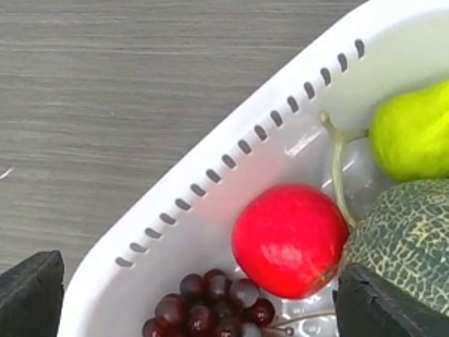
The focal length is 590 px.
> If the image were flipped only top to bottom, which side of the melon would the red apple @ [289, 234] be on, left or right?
Left
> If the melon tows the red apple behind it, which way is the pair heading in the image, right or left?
Right
